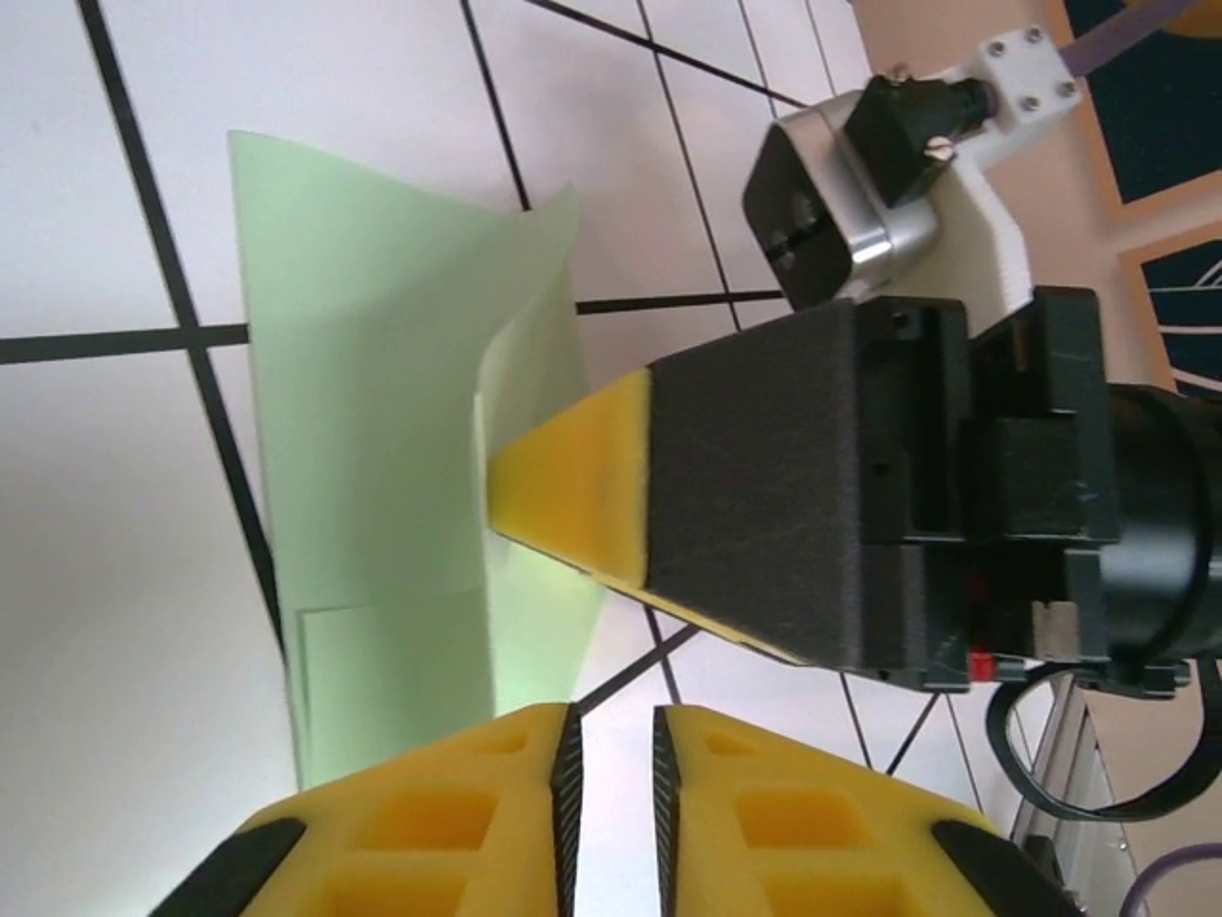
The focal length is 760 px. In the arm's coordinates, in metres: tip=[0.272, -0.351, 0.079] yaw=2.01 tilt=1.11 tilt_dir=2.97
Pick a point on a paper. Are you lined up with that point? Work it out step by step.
Paper: pixel (365, 383)
Going straight down, the gripper lands at: (324, 740)
Error right in the picture ≈ -0.002 m
Error up in the picture ≈ 0.072 m
Picture right, in the arm's axes = (cos(yaw), sin(yaw)) = (cos(2.01), sin(2.01)) = (-0.425, 0.905)
Picture up, in the arm's axes = (-sin(yaw), cos(yaw)) = (-0.905, -0.425)
Move = error right * picture right + error up * picture up = -0.002 * (-0.425, 0.905) + 0.072 * (-0.905, -0.425) = (-0.064, -0.032) m
New position = tip + move = (0.272, -0.351) + (-0.064, -0.032) = (0.208, -0.383) m
Length of the move = sqrt((-0.064)^2 + (-0.032)^2) = 0.072 m
Lined up (within 0.02 m)? 0.072 >= 0.02, so no
